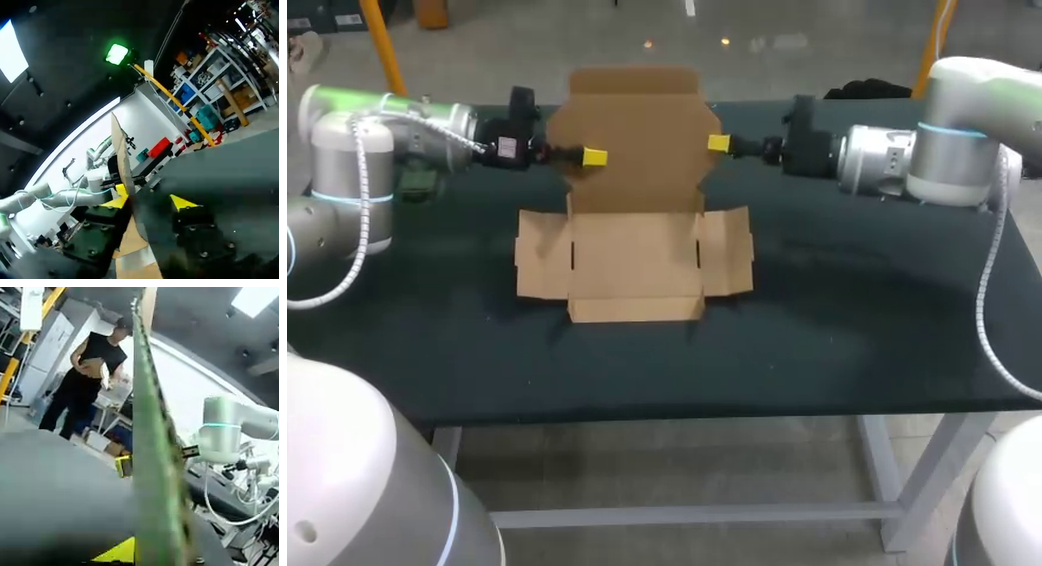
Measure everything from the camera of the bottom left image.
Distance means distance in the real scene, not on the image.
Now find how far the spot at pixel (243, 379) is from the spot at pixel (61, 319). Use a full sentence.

The estimated distance from the spot at pixel (243, 379) to the spot at pixel (61, 319) is 12.9 feet.

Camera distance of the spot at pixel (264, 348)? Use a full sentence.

The spot at pixel (264, 348) appears at a camera distance of 11.7 feet.

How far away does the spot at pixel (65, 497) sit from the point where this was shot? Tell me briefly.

The spot at pixel (65, 497) sits 1.3 feet from the camera.

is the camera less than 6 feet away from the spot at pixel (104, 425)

no

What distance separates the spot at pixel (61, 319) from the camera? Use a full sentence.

The estimated depth of the spot at pixel (61, 319) from the camera is 11.9 feet.

